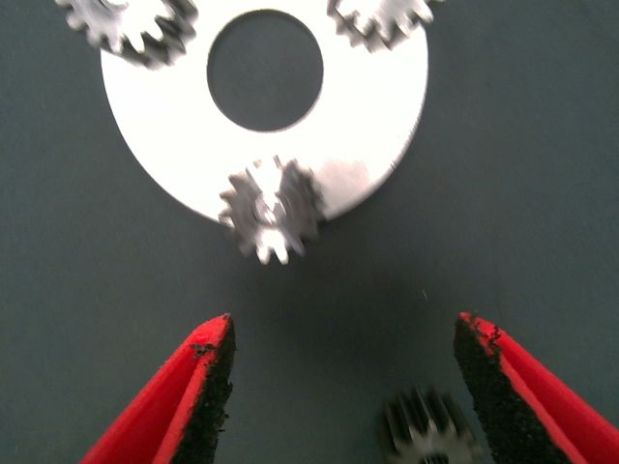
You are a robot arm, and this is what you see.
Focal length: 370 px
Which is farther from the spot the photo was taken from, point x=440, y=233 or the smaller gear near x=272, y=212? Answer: point x=440, y=233
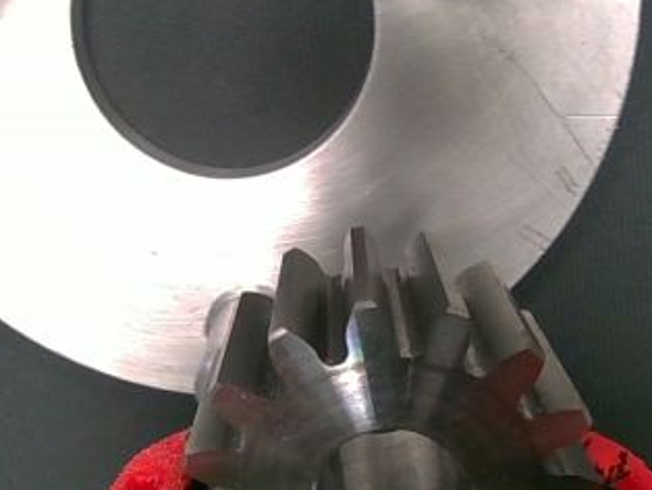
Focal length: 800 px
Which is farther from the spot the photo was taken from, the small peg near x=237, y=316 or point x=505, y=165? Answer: point x=505, y=165
